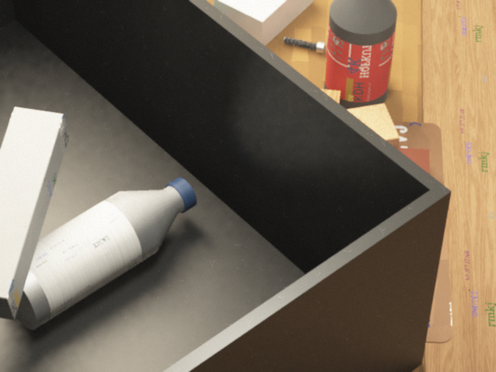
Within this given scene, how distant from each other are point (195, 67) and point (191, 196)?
121mm

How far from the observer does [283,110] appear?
4.092 ft

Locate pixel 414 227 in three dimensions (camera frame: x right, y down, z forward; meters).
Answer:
(0.124, 0.031, 1.127)

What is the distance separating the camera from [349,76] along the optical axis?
146.9cm

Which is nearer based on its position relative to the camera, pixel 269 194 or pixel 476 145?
pixel 269 194

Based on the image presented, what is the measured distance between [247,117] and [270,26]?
11.03 inches

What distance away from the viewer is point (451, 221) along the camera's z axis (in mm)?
2384

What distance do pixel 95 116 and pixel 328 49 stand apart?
23.9cm

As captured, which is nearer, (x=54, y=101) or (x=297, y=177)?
(x=297, y=177)

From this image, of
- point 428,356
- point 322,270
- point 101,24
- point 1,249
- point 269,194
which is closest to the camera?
point 322,270

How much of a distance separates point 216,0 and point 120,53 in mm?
170

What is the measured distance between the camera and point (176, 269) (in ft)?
4.46

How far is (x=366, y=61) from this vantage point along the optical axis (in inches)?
57.21

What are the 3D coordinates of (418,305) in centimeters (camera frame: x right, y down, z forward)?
(13.8, 9.7, 121.9)

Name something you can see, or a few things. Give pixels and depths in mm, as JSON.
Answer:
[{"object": "box", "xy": [25, 194], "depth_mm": 1266}]

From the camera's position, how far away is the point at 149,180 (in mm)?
1434

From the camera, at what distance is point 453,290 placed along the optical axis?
2290 mm

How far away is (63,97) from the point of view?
1.51 m
